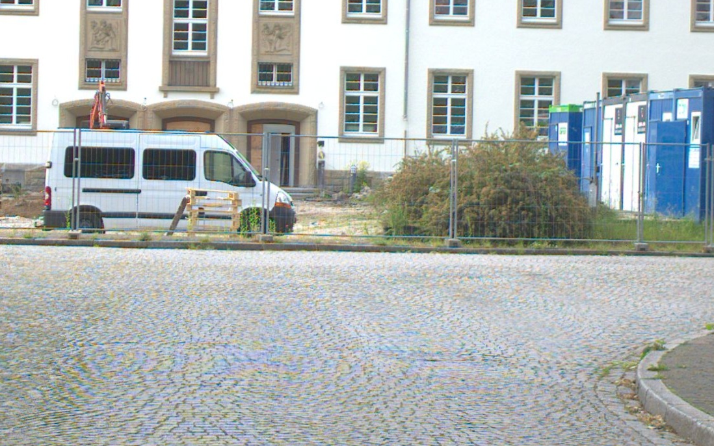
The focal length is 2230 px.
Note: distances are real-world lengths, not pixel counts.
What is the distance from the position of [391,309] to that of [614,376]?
5.80 m

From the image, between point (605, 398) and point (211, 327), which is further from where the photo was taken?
point (211, 327)

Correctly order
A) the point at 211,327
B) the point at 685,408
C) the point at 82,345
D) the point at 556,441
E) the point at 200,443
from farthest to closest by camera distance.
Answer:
1. the point at 211,327
2. the point at 82,345
3. the point at 685,408
4. the point at 556,441
5. the point at 200,443

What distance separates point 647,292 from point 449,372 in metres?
11.8

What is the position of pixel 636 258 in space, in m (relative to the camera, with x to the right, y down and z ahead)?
(4.56, 0.57, 36.58)

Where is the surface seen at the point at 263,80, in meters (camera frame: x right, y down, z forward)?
(-3.17, -4.80, 75.10)

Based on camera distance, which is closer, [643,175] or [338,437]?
[338,437]

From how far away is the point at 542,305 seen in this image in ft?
81.4

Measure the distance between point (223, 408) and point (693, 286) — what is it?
1742 cm

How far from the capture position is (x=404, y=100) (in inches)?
2967

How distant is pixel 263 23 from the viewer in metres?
75.0

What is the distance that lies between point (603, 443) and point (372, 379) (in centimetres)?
307

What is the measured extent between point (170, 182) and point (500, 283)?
18887 millimetres

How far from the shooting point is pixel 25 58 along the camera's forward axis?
245 ft

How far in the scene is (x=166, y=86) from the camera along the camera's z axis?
246ft

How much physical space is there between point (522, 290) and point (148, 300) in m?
5.37

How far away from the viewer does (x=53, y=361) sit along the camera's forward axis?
55.0 feet

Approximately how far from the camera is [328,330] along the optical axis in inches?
777

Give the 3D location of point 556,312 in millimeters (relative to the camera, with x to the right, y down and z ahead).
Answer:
(2097, 935, 23628)

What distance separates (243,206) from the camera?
1722 inches

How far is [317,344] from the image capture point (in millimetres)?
18336

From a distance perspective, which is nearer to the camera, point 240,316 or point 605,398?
point 605,398

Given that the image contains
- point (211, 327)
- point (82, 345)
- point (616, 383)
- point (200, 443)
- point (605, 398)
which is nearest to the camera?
point (200, 443)
